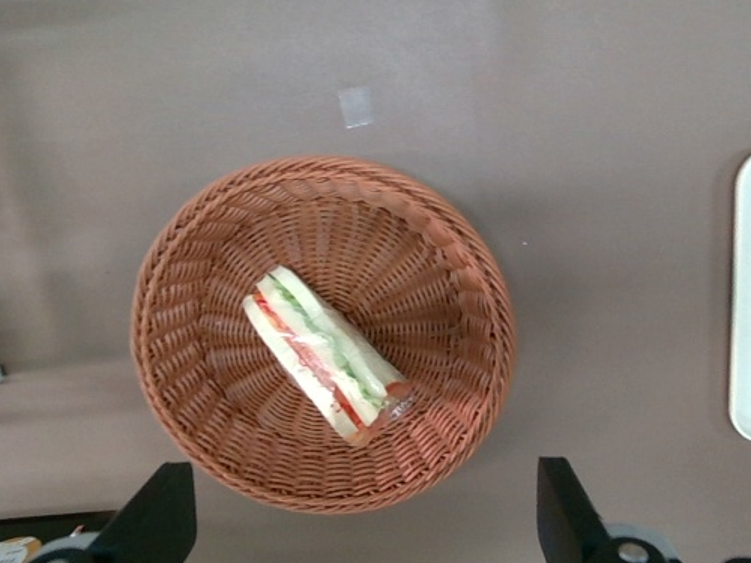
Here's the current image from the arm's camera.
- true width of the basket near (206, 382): 29.7 cm
